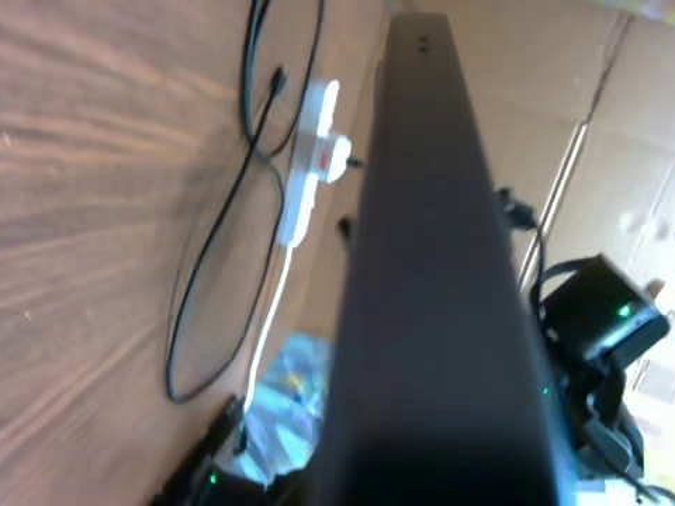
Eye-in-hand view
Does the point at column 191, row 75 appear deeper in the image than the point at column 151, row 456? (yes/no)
no
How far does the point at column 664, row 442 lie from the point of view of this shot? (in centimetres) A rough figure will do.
94cm
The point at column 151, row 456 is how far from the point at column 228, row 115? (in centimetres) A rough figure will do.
28cm
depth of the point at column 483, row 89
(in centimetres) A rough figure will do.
88cm
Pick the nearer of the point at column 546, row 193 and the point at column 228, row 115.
the point at column 228, row 115
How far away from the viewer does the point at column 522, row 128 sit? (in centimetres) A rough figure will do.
87cm
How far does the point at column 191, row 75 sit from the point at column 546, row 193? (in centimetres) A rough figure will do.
80cm
